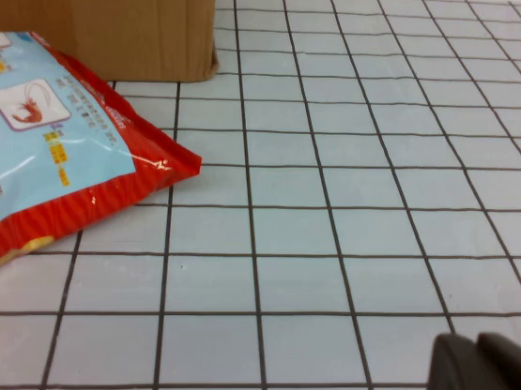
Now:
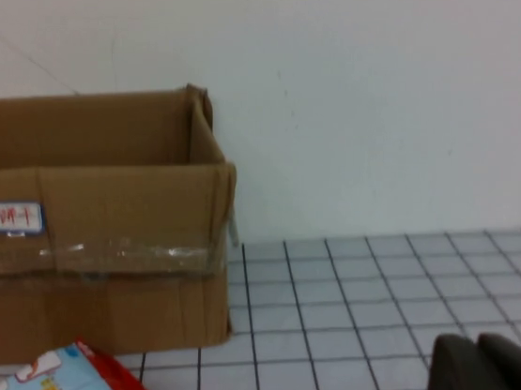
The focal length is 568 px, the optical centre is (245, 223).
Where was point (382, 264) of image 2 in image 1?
[393, 23]
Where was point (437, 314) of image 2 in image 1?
[451, 71]
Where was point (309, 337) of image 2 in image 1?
[304, 82]
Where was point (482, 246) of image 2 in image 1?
[506, 15]
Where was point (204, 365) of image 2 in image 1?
[183, 98]
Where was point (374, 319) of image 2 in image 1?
[379, 70]
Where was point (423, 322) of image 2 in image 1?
[435, 76]
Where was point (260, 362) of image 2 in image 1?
[247, 99]
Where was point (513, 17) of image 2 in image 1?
out of view
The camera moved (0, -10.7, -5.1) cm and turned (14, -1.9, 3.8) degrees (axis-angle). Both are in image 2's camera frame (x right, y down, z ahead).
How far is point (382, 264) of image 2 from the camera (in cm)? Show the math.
Same point in image 1: (393, 23)
Lens distortion: small
Without the rotation = (393, 23) rotated by (-14, 1.9, -3.8) degrees = (396, 159)
Disparity in y = 159 - 264 = -105 px
Pixels from centre = 159 - 223 = -64 px
Depth = (focal length * move down - pixels from centre * move ahead) / disparity = (568 * (-10.7) - (-64) * (-5.1)) / (-105) = (-6077.6 - 326.4) / (-105) = -6404 / (-105) = 61.0 cm
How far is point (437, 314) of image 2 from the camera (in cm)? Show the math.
Same point in image 1: (451, 71)
Lens distortion: small
Without the rotation = (451, 71) rotated by (-14, 1.9, -3.8) degrees = (459, 199)
Disparity in y = 199 - 314 = -115 px
Pixels from centre = 199 - 223 = -24 px
Depth = (focal length * move down - pixels from centre * move ahead) / disparity = (568 * (-10.7) - (-24) * (-5.1)) / (-115) = (-6077.6 - 122.4) / (-115) = -6200 / (-115) = 53.9 cm
